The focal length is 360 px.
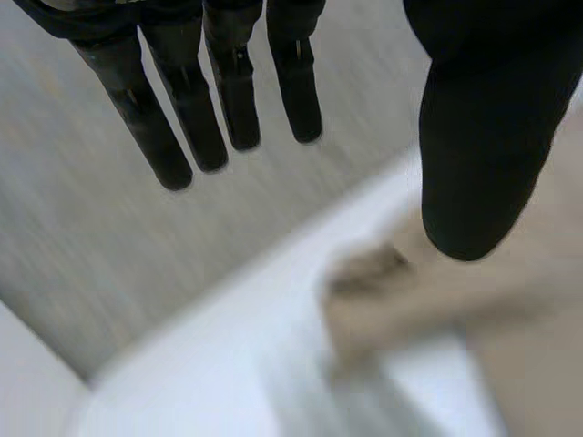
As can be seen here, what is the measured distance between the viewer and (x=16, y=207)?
55.3cm

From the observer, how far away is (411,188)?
1.938ft

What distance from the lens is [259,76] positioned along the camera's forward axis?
617 millimetres

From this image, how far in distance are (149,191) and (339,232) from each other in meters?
0.326

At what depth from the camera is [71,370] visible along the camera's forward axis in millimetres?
610

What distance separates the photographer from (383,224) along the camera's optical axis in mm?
532

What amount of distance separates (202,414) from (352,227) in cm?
35.0

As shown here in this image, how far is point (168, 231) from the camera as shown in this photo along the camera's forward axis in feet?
2.032

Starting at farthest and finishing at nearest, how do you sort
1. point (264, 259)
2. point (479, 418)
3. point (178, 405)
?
point (264, 259), point (178, 405), point (479, 418)

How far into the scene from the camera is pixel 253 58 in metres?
0.610

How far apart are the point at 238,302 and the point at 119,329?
22.6cm

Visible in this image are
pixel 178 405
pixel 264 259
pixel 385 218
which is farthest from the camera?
pixel 264 259

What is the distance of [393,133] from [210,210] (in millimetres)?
383

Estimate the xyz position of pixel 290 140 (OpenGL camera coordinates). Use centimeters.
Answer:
(-0.4, 14.7, -65.0)

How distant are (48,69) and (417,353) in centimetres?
62.7

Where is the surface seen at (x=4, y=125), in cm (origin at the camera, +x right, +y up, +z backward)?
(-43.1, 14.5, -53.1)

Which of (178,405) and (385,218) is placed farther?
(385,218)

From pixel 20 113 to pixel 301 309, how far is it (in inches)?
20.05

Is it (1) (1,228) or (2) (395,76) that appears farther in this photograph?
(2) (395,76)

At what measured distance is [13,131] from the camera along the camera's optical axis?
0.535 metres

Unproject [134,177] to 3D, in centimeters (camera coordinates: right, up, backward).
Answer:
(-26.2, 7.2, -59.1)

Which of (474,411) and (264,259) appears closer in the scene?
(474,411)

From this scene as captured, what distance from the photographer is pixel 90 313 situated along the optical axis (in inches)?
23.91
